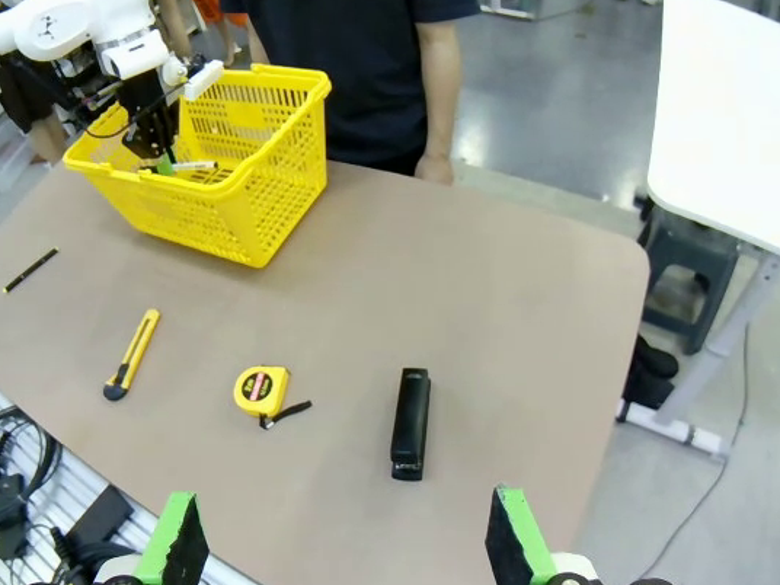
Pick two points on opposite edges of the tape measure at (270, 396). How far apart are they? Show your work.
Physical size ≈ 6.8 cm
Edges: (256, 367), (281, 418)
Apparent size = √((281 - 256)² + (418 - 367)²) = 57 px
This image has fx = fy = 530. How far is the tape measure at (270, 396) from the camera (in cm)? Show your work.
Depth = focal length × physical size / apparent size = 530 × 6.8 / 57 = 63.2 cm
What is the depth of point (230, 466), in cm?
58.8
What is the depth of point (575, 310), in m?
0.61
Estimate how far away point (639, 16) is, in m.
2.69
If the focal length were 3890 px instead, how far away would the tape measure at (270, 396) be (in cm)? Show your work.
Depth = focal length × physical size / apparent size = 3890 × 6.8 / 57 = 464.1 cm
